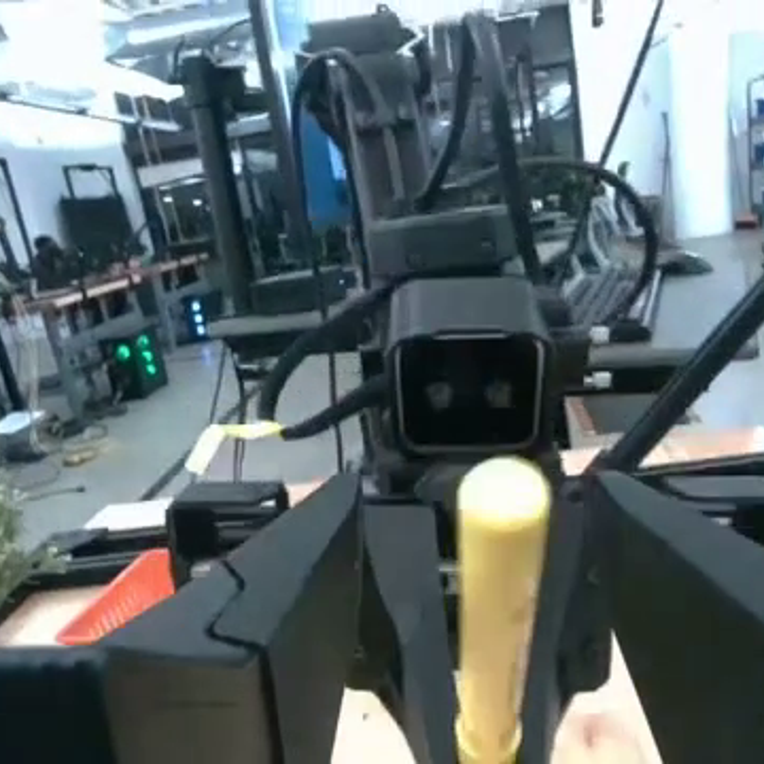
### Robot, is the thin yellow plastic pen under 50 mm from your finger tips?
Yes.

